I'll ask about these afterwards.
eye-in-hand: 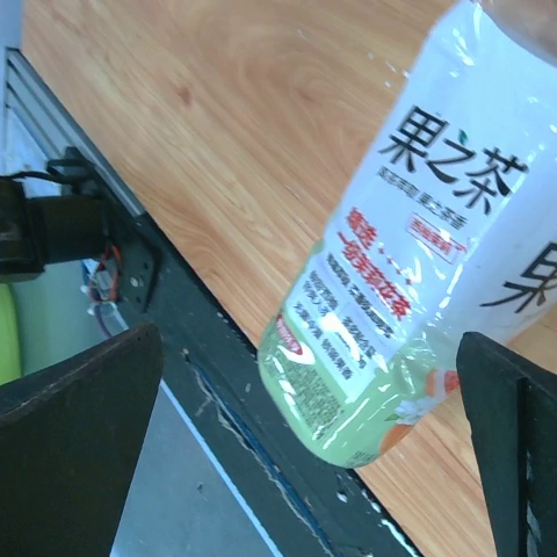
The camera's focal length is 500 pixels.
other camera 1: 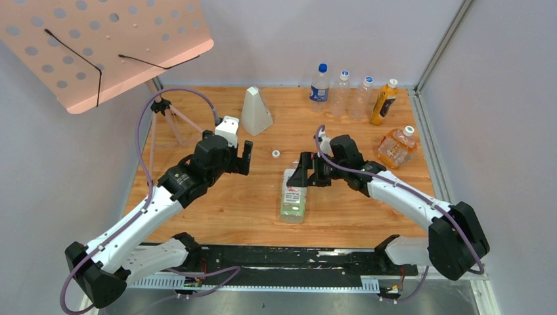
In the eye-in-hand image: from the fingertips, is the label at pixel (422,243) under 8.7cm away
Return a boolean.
true
